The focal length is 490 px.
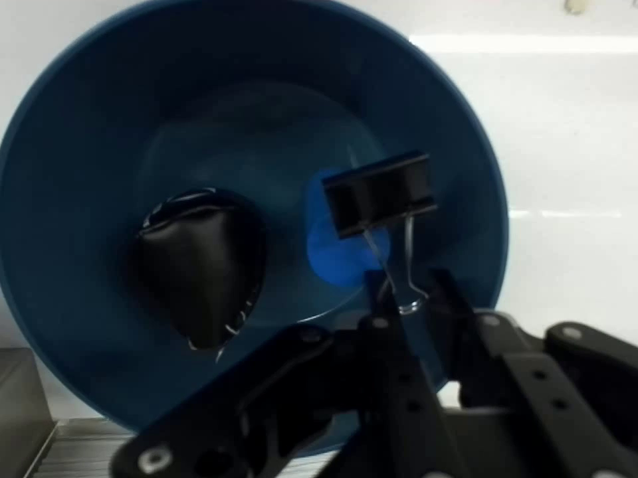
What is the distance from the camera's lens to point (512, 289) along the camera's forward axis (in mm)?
261

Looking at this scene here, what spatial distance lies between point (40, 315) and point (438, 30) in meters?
0.196

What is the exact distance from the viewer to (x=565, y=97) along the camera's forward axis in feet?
0.728

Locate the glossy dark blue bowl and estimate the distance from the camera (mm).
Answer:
(265, 40), 169 mm

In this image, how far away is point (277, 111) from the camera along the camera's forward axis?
21.5cm

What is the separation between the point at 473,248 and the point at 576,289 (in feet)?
0.333

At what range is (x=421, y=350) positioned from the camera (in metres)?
0.212

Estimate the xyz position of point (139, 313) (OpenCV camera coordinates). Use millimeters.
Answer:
(-80, 33, 218)

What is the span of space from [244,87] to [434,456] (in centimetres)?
17.3

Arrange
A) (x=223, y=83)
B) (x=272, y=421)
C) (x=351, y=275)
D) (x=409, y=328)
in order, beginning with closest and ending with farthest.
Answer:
(x=272, y=421) < (x=351, y=275) < (x=223, y=83) < (x=409, y=328)

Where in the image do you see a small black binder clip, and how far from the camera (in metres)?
(384, 192), 0.155 metres

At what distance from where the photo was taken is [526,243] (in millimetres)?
251

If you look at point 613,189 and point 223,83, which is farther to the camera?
point 613,189

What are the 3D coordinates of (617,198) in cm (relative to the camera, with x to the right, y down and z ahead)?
(14.9, -2.0, 24.2)

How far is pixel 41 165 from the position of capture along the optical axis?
16.8cm

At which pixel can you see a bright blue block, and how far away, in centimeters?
(340,260), 18.1 centimeters

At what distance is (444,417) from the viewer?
86 millimetres

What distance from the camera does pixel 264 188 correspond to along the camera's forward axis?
230mm

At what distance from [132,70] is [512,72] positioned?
0.158m

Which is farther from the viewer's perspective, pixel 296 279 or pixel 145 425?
pixel 296 279
